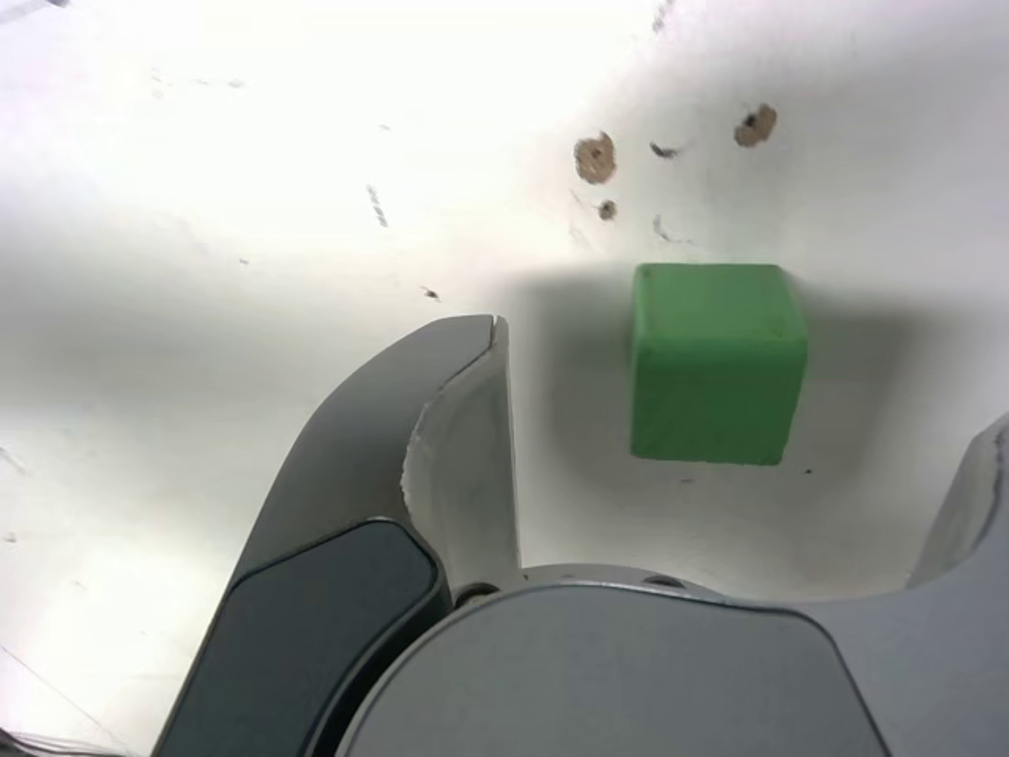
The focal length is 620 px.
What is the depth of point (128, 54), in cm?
16.5
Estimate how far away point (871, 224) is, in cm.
16.1
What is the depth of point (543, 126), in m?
0.160
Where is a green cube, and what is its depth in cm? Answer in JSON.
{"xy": [719, 330], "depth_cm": 14.4}
